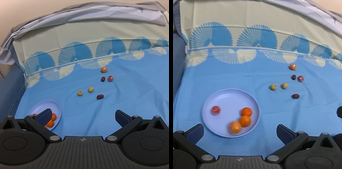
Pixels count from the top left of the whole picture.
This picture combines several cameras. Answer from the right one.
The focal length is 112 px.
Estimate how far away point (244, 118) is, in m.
0.351
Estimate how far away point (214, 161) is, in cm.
5.7
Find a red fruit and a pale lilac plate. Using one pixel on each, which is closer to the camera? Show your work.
Red fruit: at (215, 110), depth: about 37.4 cm
Pale lilac plate: at (229, 96), depth: about 43.5 cm
Comparison: 37.4 < 43.5
Closer: red fruit
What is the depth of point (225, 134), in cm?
34.1
